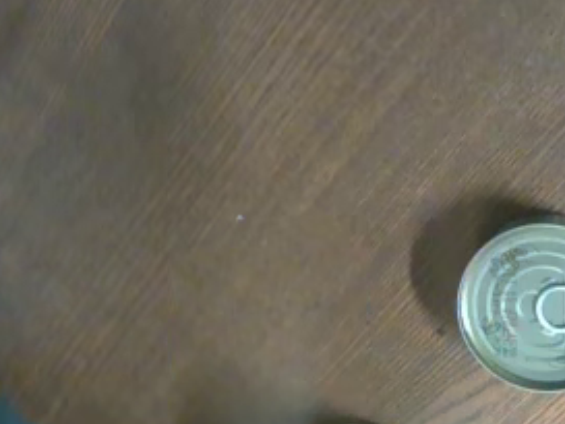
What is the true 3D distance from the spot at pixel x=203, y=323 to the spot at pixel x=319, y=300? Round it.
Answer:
0.07 metres
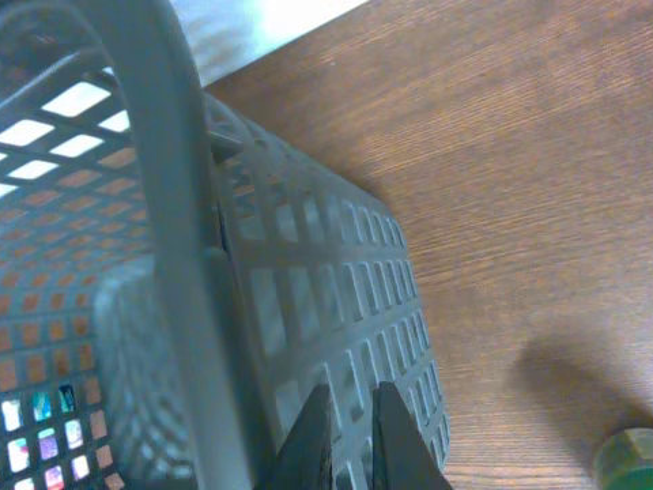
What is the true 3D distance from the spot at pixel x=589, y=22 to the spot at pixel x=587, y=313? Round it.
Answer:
0.20 metres
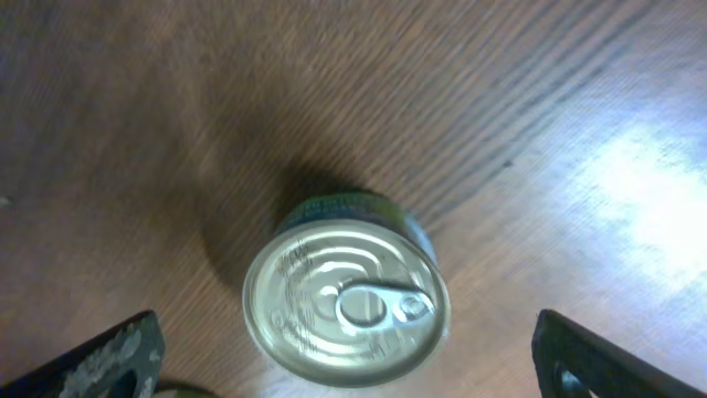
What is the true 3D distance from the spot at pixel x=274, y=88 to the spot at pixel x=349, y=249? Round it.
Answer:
0.07 metres
